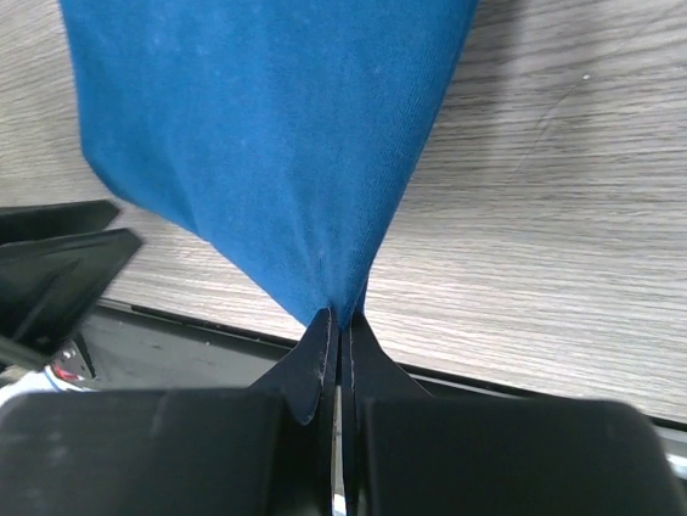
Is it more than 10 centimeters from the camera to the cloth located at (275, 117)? yes
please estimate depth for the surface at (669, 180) about 13.8 centimeters
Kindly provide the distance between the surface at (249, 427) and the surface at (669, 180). about 15.1 centimeters
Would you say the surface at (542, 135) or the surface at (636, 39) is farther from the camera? the surface at (542, 135)
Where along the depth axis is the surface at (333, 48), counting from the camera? about 16.4 centimeters
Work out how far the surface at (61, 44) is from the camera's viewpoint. about 26.6 centimeters
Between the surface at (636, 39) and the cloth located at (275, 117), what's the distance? about 12.7 centimeters
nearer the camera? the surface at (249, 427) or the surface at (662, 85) the surface at (249, 427)
